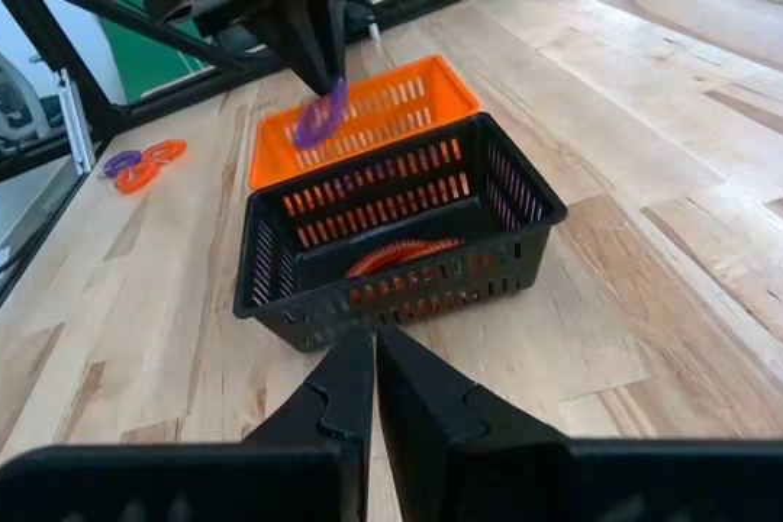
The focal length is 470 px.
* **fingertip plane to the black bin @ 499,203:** 16.9 cm
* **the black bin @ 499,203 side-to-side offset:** 8.5 cm to the right
